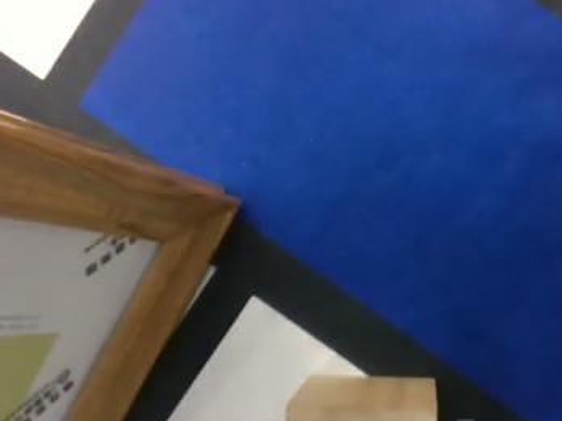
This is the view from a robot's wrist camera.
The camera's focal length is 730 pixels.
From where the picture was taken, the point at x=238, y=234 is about 350 mm away.
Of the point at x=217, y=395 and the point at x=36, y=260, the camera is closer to the point at x=36, y=260.
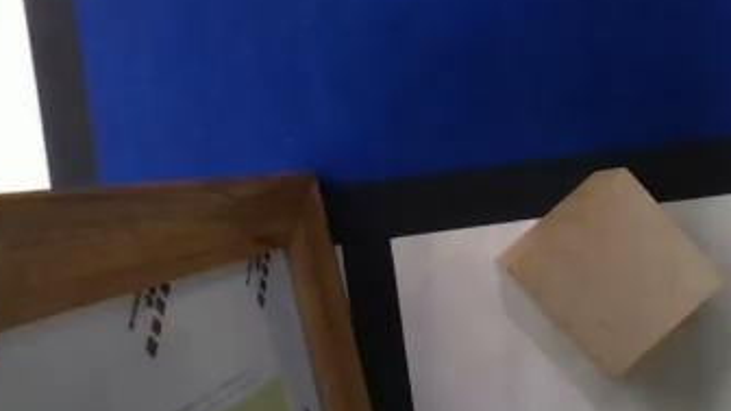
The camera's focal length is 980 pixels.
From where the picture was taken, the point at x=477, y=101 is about 424 mm away.
